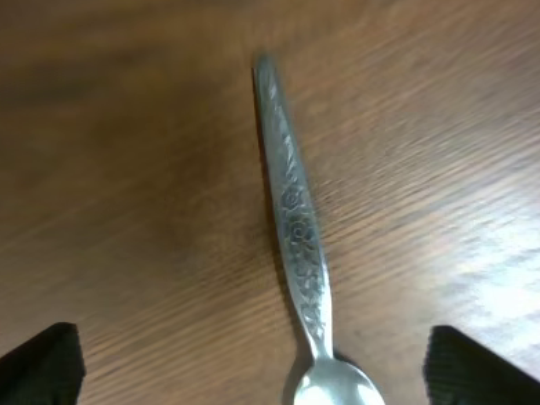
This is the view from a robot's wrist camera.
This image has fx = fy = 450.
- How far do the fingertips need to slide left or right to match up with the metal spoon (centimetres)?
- 3 cm to the right
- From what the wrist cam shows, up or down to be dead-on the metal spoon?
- Down
